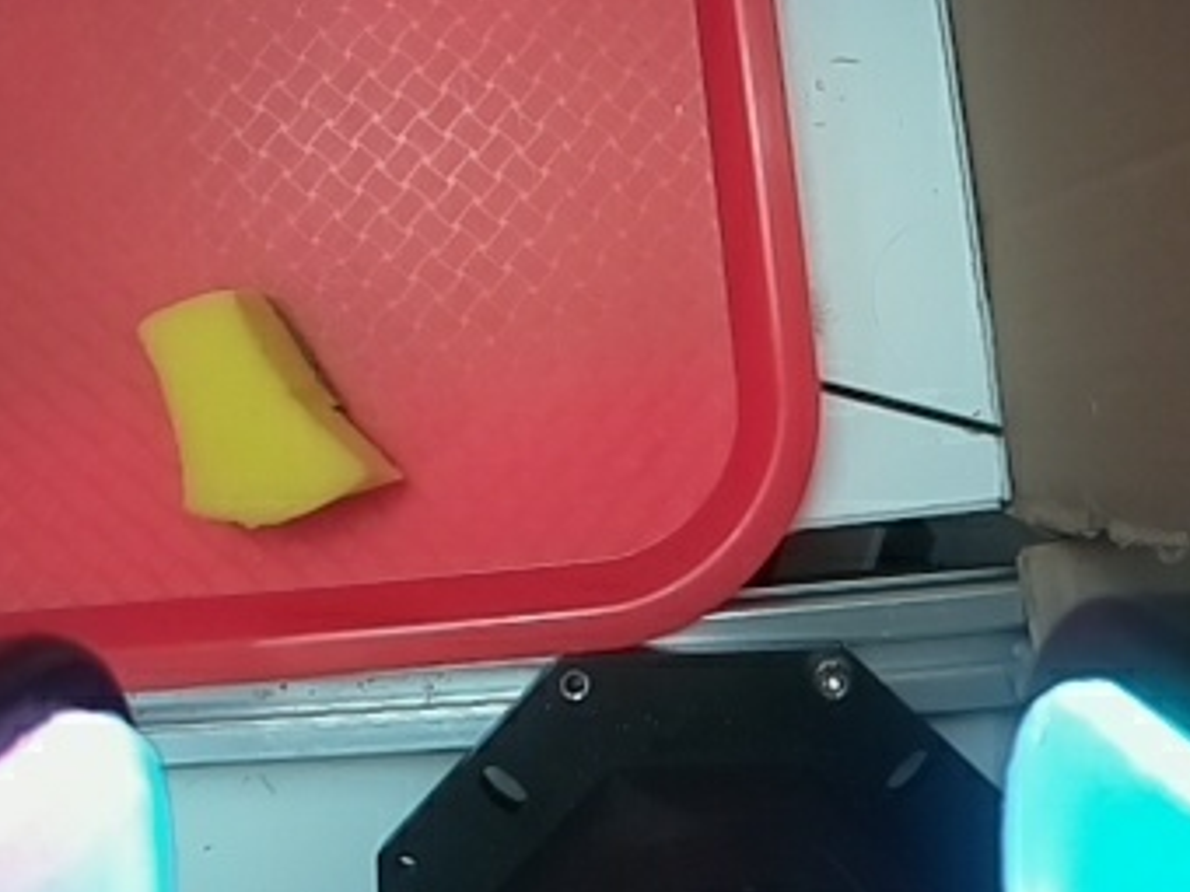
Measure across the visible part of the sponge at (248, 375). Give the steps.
Actual size ≈ 5.4 cm
Edges: (215, 291), (303, 515)
Size in the image = √((303 - 215)² + (515 - 291)²) = 241 px
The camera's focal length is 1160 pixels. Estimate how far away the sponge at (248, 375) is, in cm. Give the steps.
Distance from the camera = focal length × actual size / size in the image = 1160 × 5.4 / 241 = 26.0 cm
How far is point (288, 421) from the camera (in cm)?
25.9
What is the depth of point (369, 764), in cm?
28.3
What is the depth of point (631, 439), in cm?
28.5
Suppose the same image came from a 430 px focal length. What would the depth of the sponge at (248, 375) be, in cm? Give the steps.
Distance from the camera = focal length × actual size / size in the image = 430 × 5.4 / 241 = 9.6 cm
